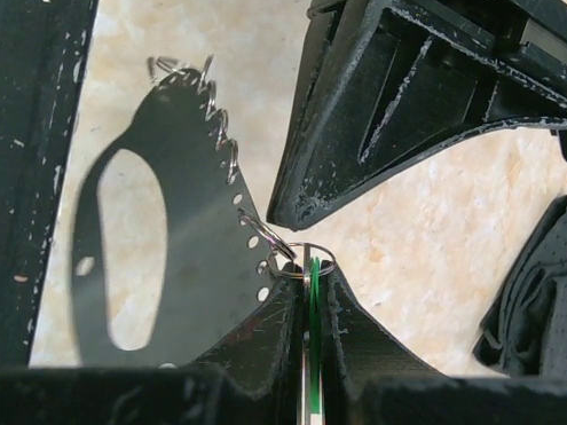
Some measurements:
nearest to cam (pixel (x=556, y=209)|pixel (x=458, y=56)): pixel (x=458, y=56)
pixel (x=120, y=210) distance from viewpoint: 32.5 cm
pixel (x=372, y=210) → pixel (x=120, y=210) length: 22.0 cm
